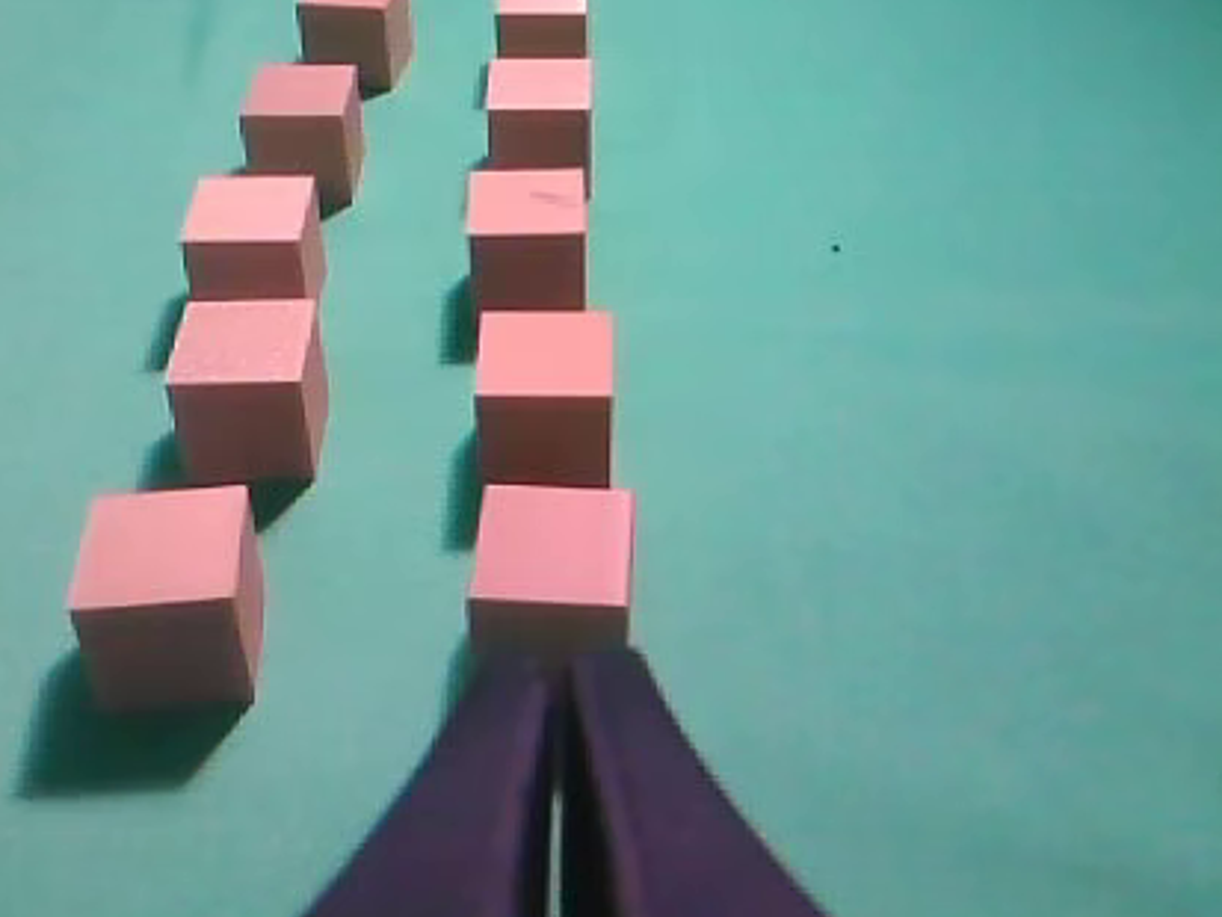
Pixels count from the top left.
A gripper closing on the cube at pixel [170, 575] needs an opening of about 3.7 cm.
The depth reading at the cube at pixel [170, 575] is 26.2 cm.
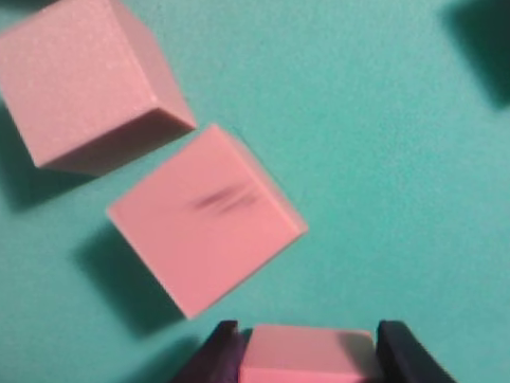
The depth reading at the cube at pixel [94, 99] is 11.1 cm.
